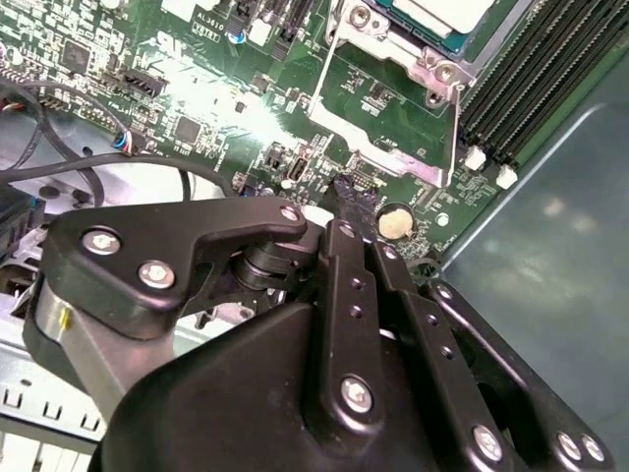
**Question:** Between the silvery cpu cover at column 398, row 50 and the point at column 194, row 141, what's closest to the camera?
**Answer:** The silvery cpu cover at column 398, row 50 sits closer.

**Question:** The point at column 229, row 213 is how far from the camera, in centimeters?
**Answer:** Around 10.1 cm.

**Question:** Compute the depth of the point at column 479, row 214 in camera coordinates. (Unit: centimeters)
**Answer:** The point at column 479, row 214 sits about 22.4 cm away.

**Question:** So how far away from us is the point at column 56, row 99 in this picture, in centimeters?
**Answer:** Estimated at 19.3 cm.

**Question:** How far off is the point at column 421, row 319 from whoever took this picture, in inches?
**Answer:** Around 3.6 in.

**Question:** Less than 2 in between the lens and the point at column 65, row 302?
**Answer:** no

